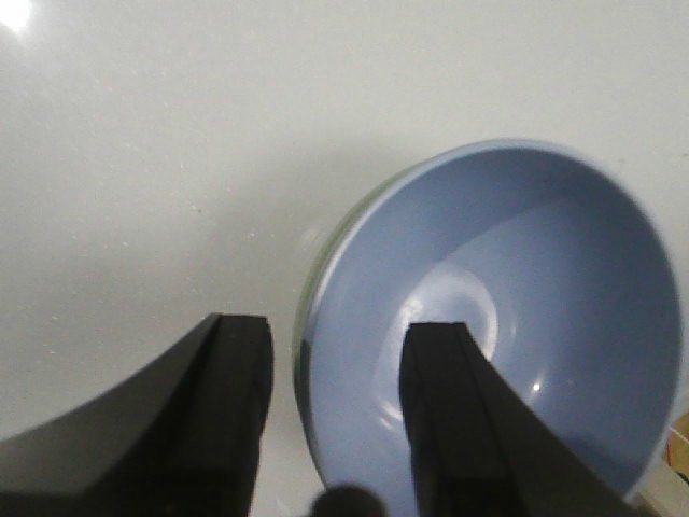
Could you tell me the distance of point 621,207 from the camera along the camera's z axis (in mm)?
175

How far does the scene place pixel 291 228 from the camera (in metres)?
0.220

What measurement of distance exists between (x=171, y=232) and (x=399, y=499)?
5.14 inches

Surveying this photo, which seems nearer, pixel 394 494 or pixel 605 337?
pixel 394 494

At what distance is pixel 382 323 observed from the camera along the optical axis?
0.676 ft

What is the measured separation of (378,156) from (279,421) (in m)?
0.120

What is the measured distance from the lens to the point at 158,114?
0.212 metres

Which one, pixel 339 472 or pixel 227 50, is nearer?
pixel 339 472

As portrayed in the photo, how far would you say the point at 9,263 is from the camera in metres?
0.205

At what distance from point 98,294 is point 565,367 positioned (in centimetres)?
18.6

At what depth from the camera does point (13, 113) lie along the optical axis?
204 mm

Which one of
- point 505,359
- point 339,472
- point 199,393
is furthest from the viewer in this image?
point 505,359

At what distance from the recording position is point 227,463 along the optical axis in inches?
2.94

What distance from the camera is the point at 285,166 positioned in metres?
0.220

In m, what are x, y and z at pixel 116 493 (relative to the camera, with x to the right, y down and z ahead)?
(-0.027, 0.031, 0.063)

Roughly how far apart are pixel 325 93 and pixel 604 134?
129mm

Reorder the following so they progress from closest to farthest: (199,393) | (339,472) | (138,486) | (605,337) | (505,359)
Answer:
(138,486) < (199,393) < (339,472) < (605,337) < (505,359)

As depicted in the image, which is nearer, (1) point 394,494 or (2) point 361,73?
(1) point 394,494

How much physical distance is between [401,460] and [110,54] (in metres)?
0.189

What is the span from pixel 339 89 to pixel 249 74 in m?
0.038

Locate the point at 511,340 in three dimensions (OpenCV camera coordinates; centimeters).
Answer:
(6.9, 4.4, 21.9)

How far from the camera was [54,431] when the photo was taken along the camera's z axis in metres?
0.072

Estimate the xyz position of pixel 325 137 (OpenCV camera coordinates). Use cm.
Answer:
(-0.8, -4.1, 22.2)
